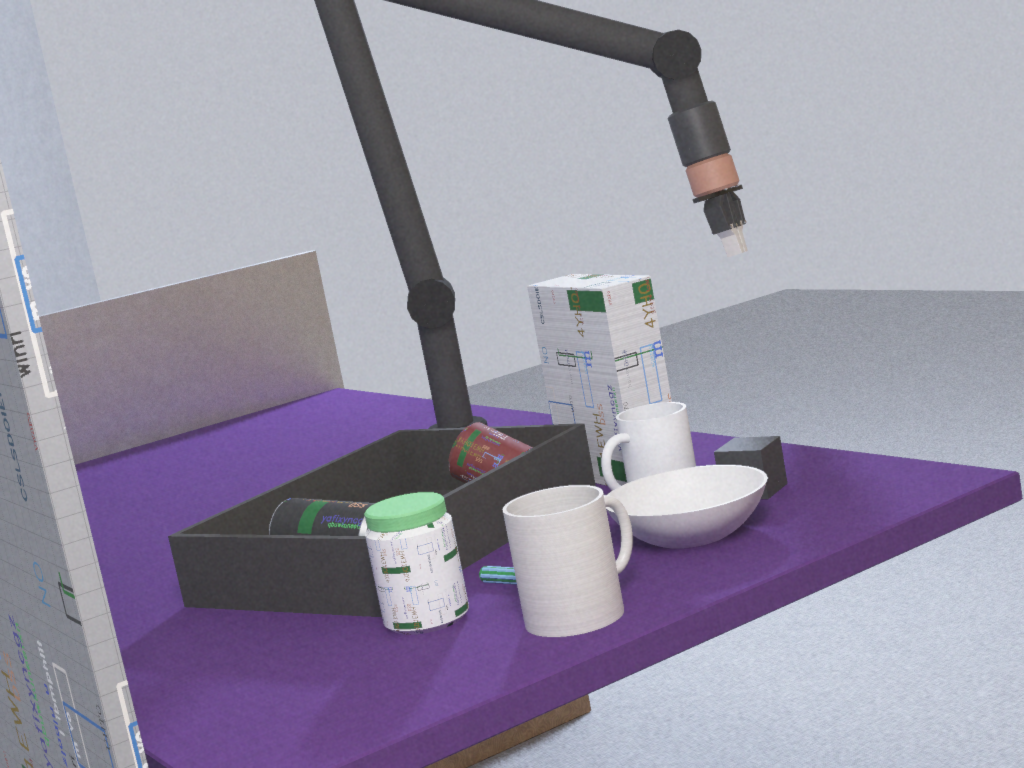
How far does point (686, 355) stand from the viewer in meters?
6.663

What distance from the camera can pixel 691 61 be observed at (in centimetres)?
200.9

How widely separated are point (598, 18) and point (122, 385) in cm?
99.0

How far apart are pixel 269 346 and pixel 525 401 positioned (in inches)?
146.65

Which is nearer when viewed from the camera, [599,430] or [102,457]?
[599,430]

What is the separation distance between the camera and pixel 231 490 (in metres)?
2.101

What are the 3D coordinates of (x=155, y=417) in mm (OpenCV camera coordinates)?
(-563, 53, 2550)

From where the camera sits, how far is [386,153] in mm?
1991

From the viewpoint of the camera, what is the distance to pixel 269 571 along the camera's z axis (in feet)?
5.037

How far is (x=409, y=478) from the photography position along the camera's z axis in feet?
6.250

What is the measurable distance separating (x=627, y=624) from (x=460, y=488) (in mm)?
299

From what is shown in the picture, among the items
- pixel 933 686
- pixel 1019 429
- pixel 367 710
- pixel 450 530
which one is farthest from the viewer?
pixel 1019 429

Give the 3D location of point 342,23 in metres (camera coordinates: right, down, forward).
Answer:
(-0.206, -0.438, 1.961)

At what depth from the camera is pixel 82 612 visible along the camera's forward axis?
103.6 cm

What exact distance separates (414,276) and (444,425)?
195mm

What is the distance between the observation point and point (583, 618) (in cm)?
132.7

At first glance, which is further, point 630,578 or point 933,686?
point 933,686
